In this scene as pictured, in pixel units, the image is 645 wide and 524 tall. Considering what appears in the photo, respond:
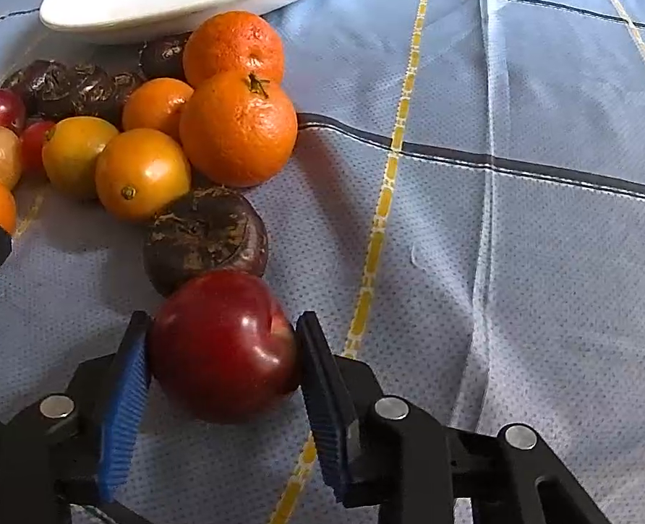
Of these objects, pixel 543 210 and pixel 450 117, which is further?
pixel 450 117

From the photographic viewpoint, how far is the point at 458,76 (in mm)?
201

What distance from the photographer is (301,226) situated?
16.0 centimetres

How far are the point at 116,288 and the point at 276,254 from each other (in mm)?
61

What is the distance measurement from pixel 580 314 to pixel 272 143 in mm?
123

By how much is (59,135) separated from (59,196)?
0.126 feet

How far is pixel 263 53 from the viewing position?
6.90 inches

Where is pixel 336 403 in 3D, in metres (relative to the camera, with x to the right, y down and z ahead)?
(0.003, 0.027, 0.083)

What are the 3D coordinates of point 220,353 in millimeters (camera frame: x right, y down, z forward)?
(-22, 21, 97)

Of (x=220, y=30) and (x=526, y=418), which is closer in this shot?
(x=526, y=418)

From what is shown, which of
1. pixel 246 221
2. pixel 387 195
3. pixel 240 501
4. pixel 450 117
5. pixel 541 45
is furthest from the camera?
pixel 541 45

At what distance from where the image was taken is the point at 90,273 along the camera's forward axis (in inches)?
6.13

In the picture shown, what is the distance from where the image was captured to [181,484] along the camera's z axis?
4.39 inches

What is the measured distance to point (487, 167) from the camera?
168 millimetres

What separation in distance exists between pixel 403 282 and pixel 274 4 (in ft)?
0.585

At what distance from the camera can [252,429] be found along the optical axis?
0.397ft

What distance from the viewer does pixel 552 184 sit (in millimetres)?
160
